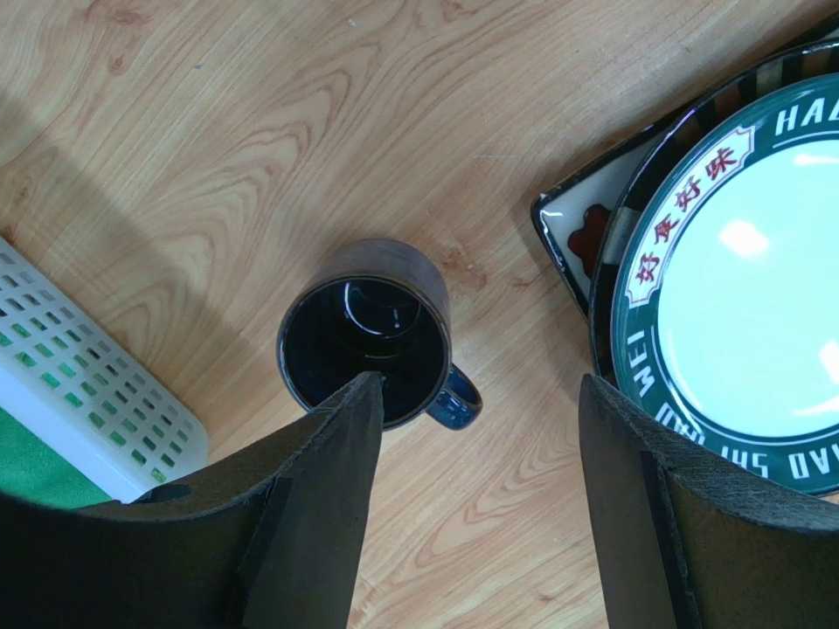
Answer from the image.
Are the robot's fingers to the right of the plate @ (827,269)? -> No
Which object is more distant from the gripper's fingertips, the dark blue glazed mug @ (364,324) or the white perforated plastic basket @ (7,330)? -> The white perforated plastic basket
